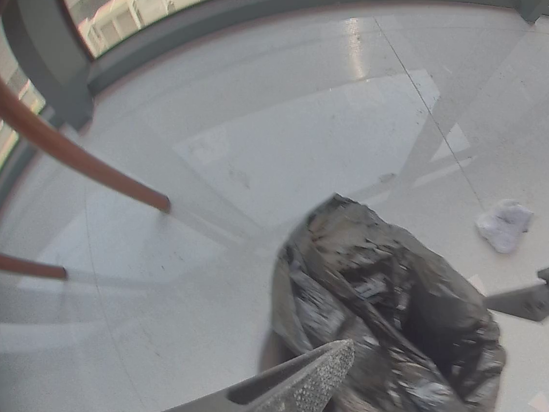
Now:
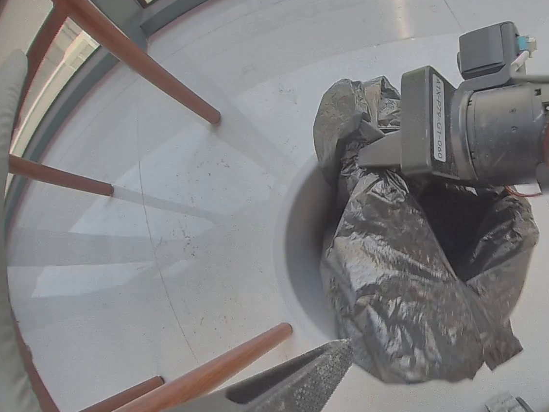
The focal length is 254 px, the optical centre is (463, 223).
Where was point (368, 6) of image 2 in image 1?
[321, 71]
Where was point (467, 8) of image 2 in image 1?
[423, 71]
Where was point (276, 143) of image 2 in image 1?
[231, 233]
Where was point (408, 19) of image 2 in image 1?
[364, 86]
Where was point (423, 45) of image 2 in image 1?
[380, 112]
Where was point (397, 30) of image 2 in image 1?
[352, 99]
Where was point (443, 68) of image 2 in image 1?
[402, 140]
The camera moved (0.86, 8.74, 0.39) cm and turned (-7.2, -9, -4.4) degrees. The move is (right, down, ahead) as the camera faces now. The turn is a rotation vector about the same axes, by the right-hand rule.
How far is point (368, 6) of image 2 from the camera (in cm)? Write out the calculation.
Same point in image 1: (321, 71)
Lens distortion: too large to triangulate
Estimated depth ≈ 43.7 cm
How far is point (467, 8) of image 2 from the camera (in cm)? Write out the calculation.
Same point in image 1: (423, 71)
Lens distortion: too large to triangulate
Estimated depth ≈ 51.3 cm
